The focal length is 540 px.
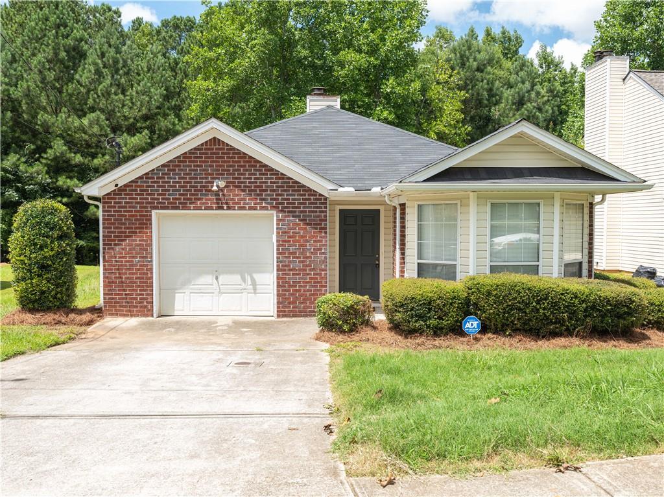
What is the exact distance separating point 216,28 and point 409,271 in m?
24.1

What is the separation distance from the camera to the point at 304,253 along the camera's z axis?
10883mm

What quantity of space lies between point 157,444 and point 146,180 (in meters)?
7.09

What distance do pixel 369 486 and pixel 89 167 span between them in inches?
1015

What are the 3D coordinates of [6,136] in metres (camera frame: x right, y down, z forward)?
(-14.91, -5.14, 24.67)

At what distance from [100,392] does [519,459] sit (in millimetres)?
4637

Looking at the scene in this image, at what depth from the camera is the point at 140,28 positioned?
37.8 metres

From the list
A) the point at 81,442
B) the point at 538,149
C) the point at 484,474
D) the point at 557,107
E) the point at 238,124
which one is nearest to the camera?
the point at 484,474

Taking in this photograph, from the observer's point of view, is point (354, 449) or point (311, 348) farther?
point (311, 348)

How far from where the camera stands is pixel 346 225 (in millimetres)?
12633

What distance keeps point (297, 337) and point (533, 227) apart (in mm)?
4657

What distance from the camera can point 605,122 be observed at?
63.0 ft

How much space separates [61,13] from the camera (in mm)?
25688

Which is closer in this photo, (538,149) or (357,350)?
(357,350)

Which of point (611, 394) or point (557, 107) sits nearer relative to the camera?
point (611, 394)

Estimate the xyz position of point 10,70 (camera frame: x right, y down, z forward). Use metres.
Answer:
(-14.66, -8.09, 24.50)

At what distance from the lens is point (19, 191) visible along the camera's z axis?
80.3 ft

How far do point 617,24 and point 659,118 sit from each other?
53.7 feet

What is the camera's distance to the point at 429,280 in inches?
371

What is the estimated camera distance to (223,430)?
5.07 metres

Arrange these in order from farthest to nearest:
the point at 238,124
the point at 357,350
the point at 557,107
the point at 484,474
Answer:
1. the point at 557,107
2. the point at 238,124
3. the point at 357,350
4. the point at 484,474

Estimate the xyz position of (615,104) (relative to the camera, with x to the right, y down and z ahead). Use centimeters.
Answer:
(1001, -509, 1903)

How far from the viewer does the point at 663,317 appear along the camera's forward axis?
9.21m
